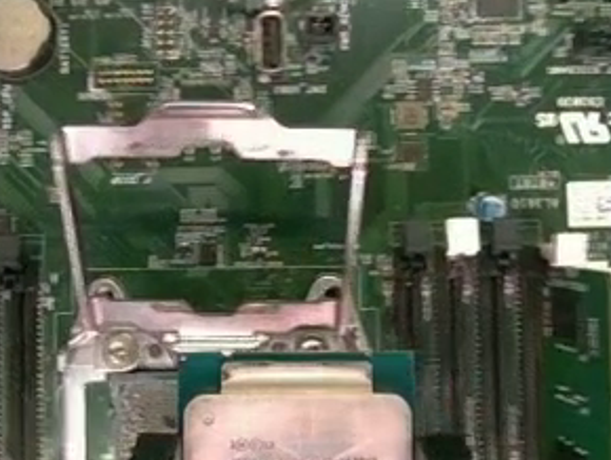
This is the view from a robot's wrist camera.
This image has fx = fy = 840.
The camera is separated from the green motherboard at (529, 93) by 8.3 inches.
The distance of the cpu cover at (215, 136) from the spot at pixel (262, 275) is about 1.4 inches.
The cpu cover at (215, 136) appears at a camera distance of 8.1 inches.
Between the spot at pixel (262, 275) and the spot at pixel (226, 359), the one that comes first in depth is the spot at pixel (226, 359).
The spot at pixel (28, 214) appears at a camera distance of 8.1 inches.
